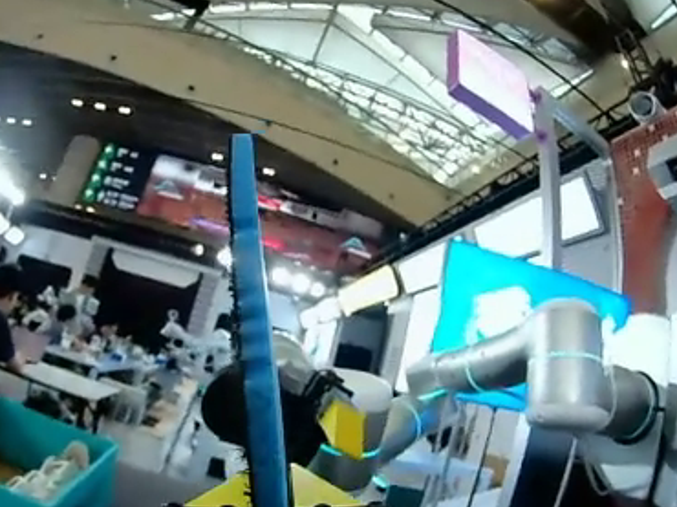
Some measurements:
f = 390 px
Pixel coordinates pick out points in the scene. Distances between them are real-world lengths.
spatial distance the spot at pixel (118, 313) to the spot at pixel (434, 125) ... 586.9 cm
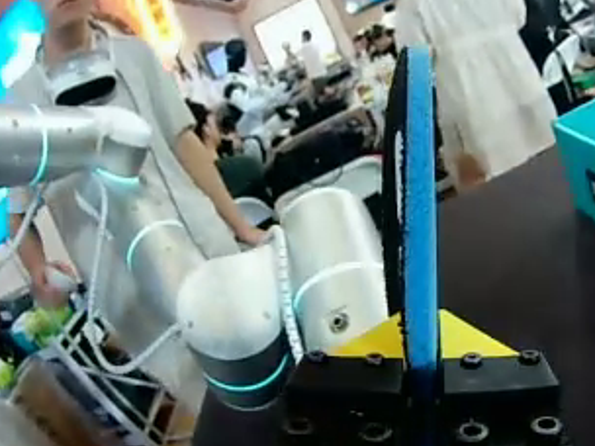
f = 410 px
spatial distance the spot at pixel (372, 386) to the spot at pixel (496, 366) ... 2.7 cm
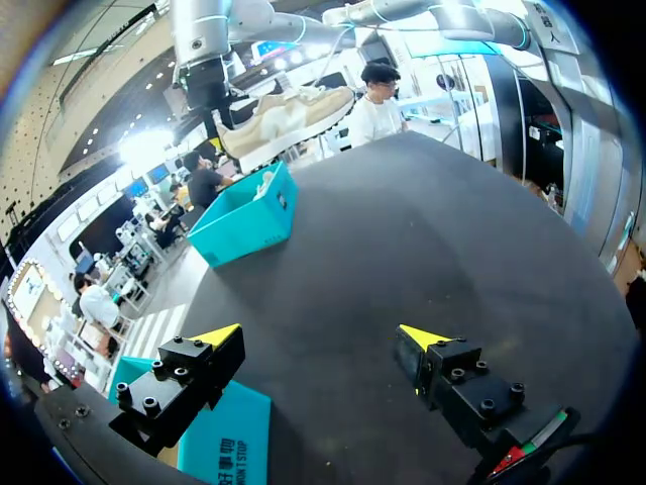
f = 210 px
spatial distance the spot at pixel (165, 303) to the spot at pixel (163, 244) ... 252.2 cm
